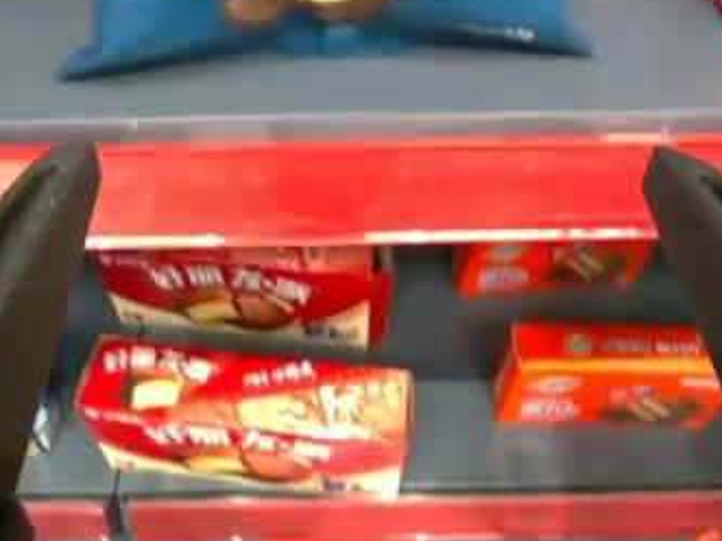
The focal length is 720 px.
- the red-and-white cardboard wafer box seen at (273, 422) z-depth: 49.9 cm
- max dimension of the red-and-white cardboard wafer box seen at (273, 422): 23.8 cm
